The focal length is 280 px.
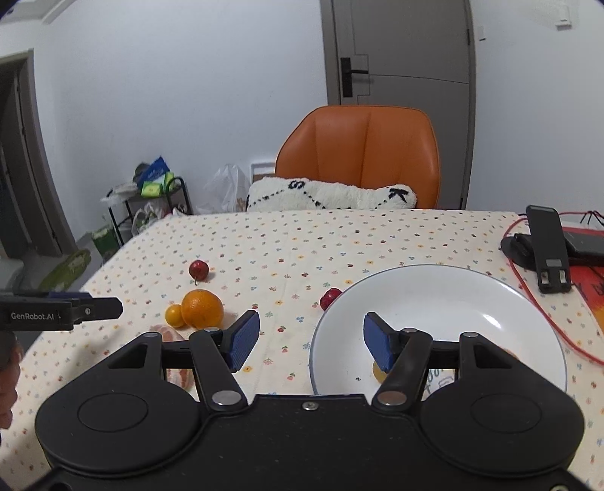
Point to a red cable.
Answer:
(558, 332)

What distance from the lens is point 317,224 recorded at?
0.443 meters

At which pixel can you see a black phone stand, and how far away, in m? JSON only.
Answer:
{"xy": [547, 249], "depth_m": 0.264}

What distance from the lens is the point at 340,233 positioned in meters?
0.410

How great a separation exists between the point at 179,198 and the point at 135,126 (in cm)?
66.0

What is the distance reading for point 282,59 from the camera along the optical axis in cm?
134.2

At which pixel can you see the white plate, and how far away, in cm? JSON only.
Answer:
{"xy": [446, 287], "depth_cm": 25.0}

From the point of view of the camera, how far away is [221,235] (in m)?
0.436

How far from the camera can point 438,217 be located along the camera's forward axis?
43.5 centimetres

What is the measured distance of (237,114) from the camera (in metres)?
1.538

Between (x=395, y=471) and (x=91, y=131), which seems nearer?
(x=395, y=471)

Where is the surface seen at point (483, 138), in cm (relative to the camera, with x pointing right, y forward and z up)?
(98.6, 129.8, 63.5)

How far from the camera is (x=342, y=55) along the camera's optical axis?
128.9 centimetres

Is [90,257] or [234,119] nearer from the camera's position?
[234,119]

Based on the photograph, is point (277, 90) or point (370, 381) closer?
point (370, 381)

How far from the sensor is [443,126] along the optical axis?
143.3 cm

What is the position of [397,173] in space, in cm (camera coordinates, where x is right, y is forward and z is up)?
(22.7, 69.1, 19.8)

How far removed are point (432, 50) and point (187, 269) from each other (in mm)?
1666

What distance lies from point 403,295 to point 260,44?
5.423 feet

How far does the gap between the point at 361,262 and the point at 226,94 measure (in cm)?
158.6
